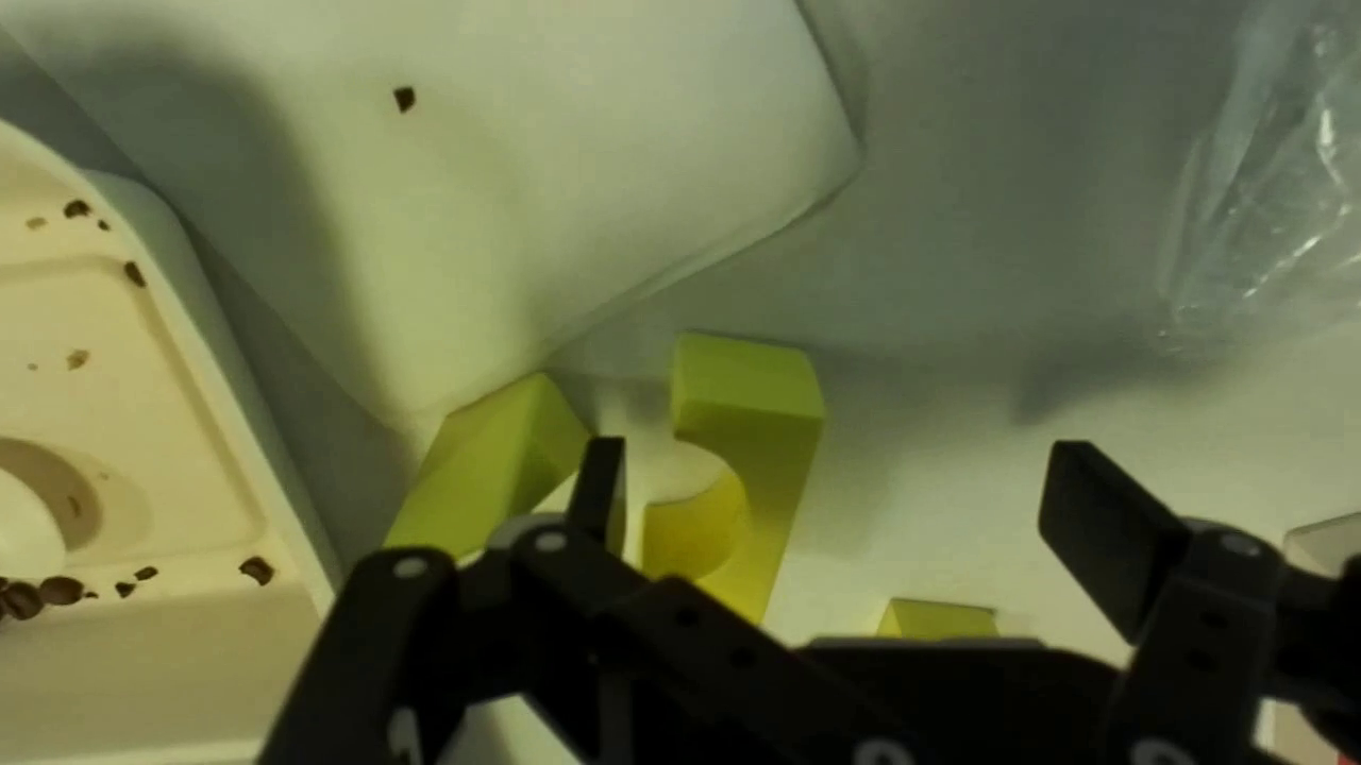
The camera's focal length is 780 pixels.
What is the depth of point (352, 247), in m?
0.16
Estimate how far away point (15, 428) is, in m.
0.18
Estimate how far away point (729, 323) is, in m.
0.18
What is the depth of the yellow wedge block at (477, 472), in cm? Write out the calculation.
True size ≈ 5.1 cm
Edge pixels: (384, 543), (568, 403)
Size in pixels = sqrt((568 - 384)^2 + (543 - 403)^2) = 231 px
Distance from the camera = focal length * true size / size in pixels = 780 * 5.1 / 231 = 17.2 cm
